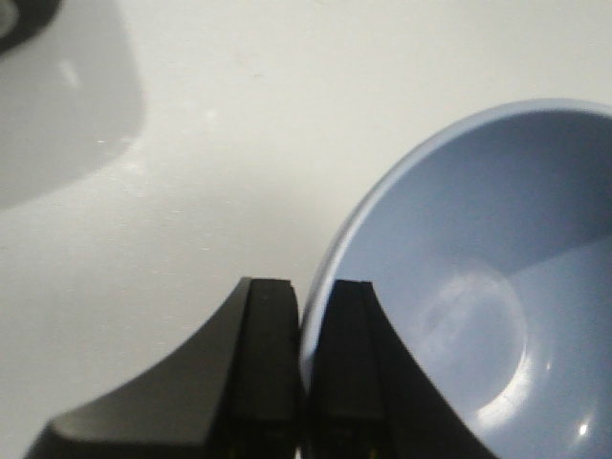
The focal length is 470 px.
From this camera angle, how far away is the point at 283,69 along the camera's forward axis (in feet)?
1.044

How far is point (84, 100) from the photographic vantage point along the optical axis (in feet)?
0.974

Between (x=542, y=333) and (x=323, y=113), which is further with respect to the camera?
(x=323, y=113)

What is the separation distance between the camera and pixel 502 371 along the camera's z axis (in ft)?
0.534

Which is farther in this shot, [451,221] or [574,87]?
[574,87]

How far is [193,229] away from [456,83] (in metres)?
0.206

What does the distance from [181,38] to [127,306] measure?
0.580ft

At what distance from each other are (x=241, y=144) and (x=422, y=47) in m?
0.148

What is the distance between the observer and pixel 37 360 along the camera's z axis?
25.5 centimetres

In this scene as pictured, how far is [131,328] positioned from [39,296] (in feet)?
0.175

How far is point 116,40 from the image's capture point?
0.310 metres

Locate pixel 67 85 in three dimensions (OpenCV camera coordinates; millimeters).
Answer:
(-151, -77, 298)

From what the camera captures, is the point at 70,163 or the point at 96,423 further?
the point at 70,163

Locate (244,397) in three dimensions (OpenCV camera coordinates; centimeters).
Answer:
(-1.0, 3.1, 7.6)

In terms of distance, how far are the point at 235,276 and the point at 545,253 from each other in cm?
17.4

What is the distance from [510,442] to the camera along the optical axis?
0.518ft

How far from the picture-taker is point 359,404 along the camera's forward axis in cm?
7.5

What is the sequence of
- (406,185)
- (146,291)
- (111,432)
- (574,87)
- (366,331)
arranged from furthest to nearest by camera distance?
(574,87)
(146,291)
(406,185)
(366,331)
(111,432)

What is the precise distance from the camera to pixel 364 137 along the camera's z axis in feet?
1.026

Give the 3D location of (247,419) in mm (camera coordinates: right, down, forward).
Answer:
(-9, 32, 72)

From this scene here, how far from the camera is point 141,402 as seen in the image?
6.9 centimetres

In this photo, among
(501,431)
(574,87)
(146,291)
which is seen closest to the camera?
(501,431)

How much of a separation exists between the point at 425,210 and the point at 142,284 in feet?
0.624
